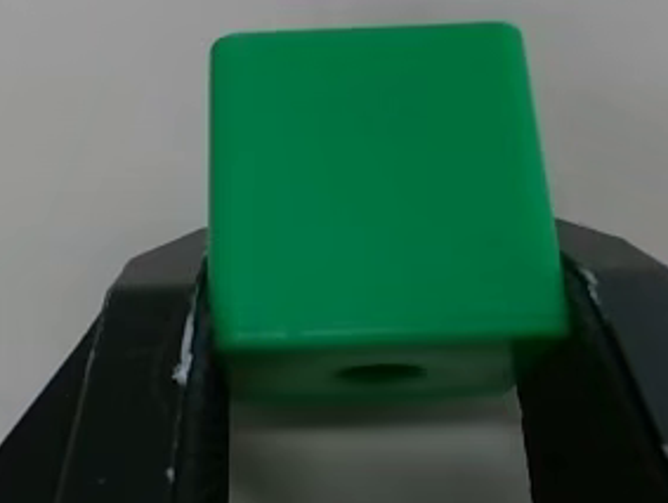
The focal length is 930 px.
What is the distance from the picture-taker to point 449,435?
0.096 meters

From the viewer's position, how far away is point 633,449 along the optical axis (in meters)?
0.064

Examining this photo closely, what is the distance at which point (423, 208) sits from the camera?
75 mm

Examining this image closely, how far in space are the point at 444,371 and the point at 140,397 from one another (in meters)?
0.028

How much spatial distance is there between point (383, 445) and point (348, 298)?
28mm

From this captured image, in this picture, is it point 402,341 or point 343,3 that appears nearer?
point 402,341

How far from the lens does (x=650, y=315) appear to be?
0.072 metres

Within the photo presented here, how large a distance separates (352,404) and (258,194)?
0.030m

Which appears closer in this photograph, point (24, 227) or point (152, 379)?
point (152, 379)

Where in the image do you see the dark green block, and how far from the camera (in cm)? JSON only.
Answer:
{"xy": [381, 206], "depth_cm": 7.5}

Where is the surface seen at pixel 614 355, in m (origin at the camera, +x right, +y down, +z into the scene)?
(0.020, 0.007, 0.069)

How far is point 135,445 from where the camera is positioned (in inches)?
2.49

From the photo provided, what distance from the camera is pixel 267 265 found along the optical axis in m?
0.074

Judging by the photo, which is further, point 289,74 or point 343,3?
point 343,3

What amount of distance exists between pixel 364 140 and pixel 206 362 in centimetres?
2.2

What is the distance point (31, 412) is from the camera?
0.068 meters

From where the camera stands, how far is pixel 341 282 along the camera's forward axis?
0.240 ft

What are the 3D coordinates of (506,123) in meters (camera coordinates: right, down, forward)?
(0.014, -0.011, 0.078)
